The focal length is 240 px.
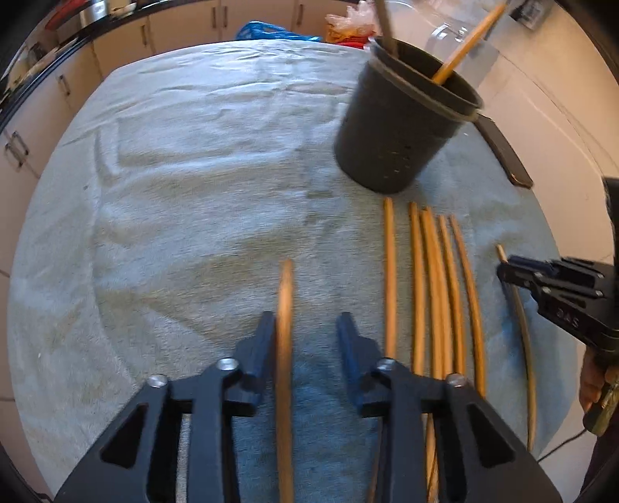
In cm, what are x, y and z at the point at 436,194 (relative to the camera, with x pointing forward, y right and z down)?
(18.8, 11.7, -5.8)

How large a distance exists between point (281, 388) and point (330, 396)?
1.09 inches

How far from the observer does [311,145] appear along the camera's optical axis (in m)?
0.181

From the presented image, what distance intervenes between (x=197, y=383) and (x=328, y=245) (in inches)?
4.30

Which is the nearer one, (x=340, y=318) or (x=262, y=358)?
(x=262, y=358)

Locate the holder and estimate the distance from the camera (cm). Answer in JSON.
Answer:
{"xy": [402, 128], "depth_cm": 11.6}

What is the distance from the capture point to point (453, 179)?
20.2 centimetres

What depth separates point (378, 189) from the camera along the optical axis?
17.1cm

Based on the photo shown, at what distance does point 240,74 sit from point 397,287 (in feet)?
0.943

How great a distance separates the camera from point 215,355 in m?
0.114

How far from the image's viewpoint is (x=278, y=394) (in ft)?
0.368

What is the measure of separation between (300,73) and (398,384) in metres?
0.321

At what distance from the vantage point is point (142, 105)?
0.178 meters

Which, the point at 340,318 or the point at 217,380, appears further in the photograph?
the point at 340,318

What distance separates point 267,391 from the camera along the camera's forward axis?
113mm

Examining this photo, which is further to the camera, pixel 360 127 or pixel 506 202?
pixel 506 202

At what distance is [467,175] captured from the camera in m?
0.212

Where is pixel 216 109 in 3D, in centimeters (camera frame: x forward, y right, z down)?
(18.4, -8.8, -14.3)
